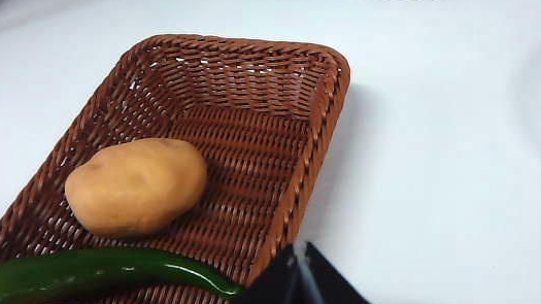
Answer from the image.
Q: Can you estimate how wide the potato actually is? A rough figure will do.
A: around 6 cm
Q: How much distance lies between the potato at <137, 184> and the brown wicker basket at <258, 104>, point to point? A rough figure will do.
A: around 14 cm
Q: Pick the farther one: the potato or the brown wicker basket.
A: the brown wicker basket
